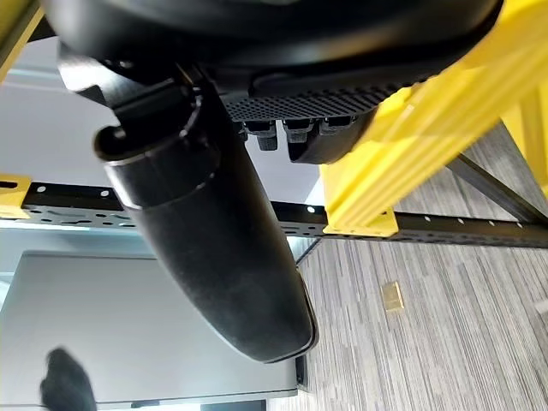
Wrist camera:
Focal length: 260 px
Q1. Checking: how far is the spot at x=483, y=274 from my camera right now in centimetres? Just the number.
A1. 70.9

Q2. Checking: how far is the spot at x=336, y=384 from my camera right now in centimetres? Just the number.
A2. 137.9

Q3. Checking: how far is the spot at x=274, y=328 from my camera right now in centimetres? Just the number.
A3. 7.4

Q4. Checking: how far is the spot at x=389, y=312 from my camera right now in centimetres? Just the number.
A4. 103.7

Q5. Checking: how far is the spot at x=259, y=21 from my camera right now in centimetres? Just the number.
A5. 4.6

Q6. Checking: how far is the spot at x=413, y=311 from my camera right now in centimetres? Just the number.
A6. 92.3

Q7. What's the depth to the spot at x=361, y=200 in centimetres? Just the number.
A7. 24.1

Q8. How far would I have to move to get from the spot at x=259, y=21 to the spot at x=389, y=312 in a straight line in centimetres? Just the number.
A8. 117.9

